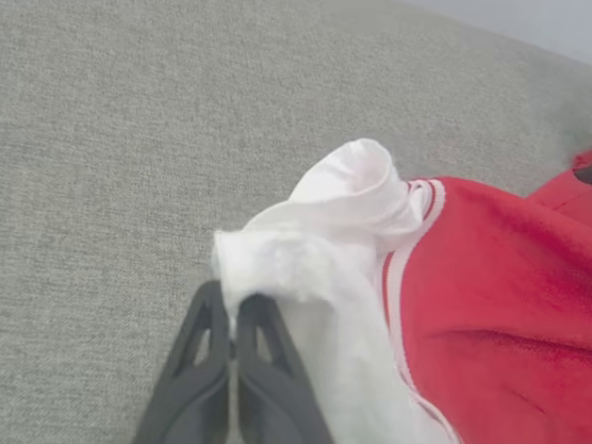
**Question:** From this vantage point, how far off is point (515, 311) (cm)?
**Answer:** 23.9

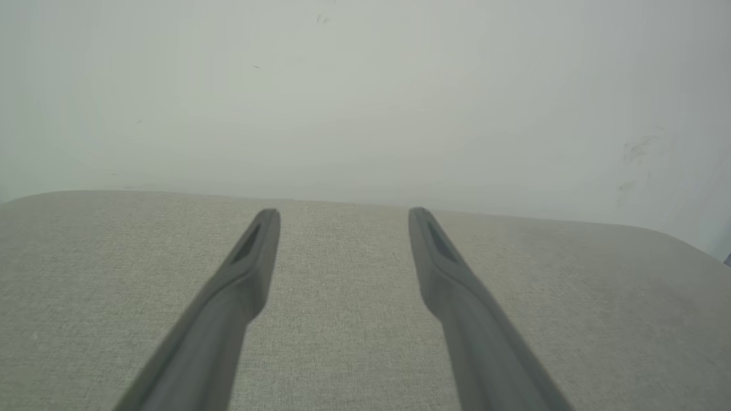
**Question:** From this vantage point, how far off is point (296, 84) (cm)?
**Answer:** 57.7

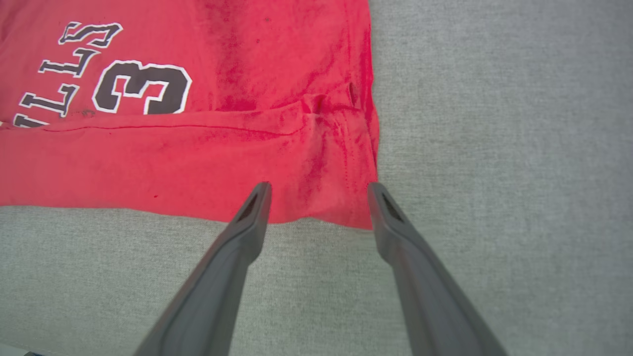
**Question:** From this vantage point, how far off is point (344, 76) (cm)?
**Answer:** 15.7

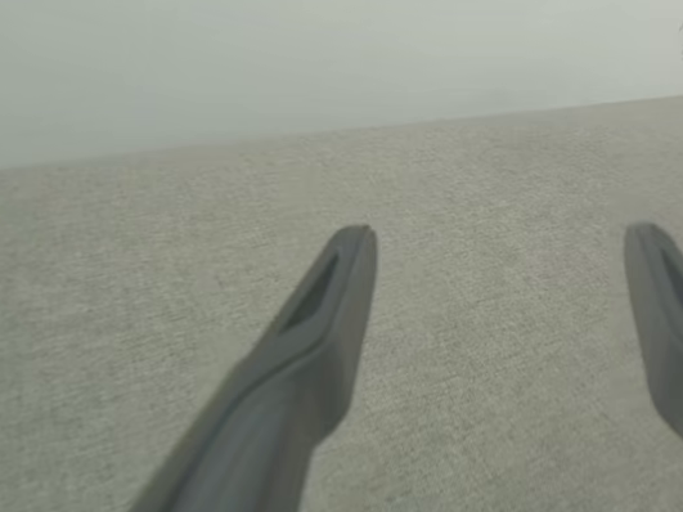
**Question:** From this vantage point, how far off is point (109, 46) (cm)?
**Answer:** 53.1

